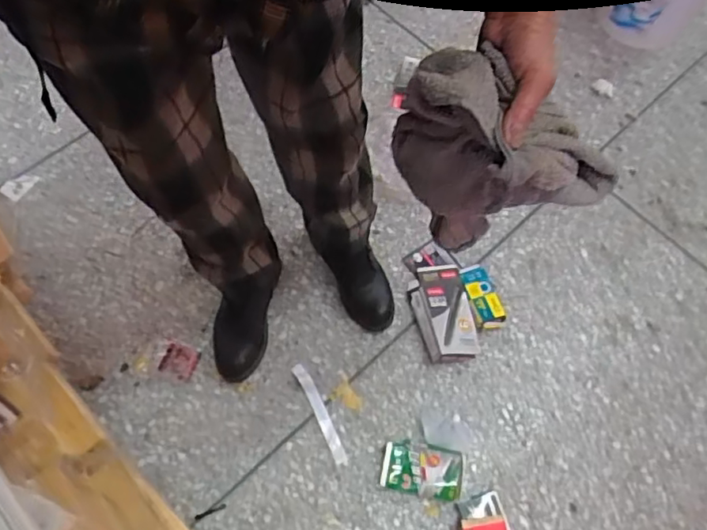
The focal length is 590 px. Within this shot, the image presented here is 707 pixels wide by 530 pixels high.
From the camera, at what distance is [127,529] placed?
750 mm

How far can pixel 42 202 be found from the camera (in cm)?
120.9

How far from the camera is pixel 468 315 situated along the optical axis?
1.111 m

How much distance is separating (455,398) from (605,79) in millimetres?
837

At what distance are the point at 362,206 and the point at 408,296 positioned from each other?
24.4 cm

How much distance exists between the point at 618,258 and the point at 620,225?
0.274 feet

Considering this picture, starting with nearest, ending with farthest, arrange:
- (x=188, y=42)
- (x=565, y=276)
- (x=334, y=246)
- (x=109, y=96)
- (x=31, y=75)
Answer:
1. (x=188, y=42)
2. (x=109, y=96)
3. (x=334, y=246)
4. (x=565, y=276)
5. (x=31, y=75)

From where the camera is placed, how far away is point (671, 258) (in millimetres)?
1203

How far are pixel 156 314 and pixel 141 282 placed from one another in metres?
0.076

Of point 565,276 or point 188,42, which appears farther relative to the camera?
point 565,276

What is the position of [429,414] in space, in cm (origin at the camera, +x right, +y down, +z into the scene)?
(13.8, 27.0, 106.6)

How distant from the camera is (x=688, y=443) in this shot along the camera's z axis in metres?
1.072

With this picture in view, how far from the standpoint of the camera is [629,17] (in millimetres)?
1383

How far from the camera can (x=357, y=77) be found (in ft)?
2.414

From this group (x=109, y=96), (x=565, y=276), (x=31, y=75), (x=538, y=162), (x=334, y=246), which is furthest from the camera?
(x=31, y=75)

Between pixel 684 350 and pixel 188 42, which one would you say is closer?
pixel 188 42

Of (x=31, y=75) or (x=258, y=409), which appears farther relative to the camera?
(x=31, y=75)

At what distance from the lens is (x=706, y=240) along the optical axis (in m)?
1.207

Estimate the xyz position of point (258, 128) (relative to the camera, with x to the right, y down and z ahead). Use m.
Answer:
(-0.208, -0.298, 1.292)

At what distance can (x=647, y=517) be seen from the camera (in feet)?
3.319

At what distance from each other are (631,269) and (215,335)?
2.732 ft

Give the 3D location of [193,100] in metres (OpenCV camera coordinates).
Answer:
(-0.177, -0.181, 0.652)

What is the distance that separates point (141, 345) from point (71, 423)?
1.019 feet
